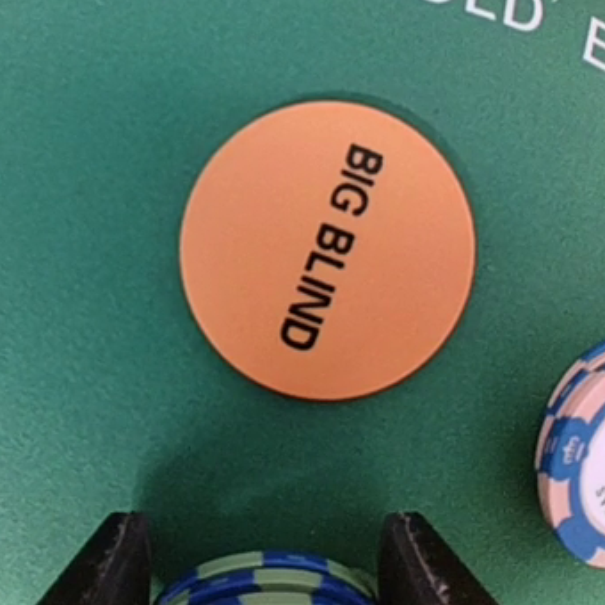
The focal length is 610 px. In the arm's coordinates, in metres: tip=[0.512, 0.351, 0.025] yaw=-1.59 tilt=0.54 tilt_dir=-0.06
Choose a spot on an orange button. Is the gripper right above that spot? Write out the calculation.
Orange button: at (328, 241)
Spot straight below the gripper: (266, 546)
Gap right in the picture ≈ 0.011 m
Gap up in the picture ≈ 0.051 m
Picture right, in the arm's axes = (cos(yaw), sin(yaw)) = (cos(-1.59), sin(-1.59)) = (-0.019, -1.000)
Picture up, in the arm's axes = (-sin(yaw), cos(yaw)) = (1.000, -0.019)
Move = gap right · picture right + gap up · picture up = 0.011 · (-0.019, -1.000) + 0.051 · (1.000, -0.019) = (0.051, -0.012) m
Goal = tip + move = (0.512, 0.351) + (0.051, -0.012) = (0.563, 0.339) m
Length of the move = √(0.051² + (-0.012)²) = 0.052 m
Lined up (within 0.02 m)? 0.052 ≥ 0.02, so no
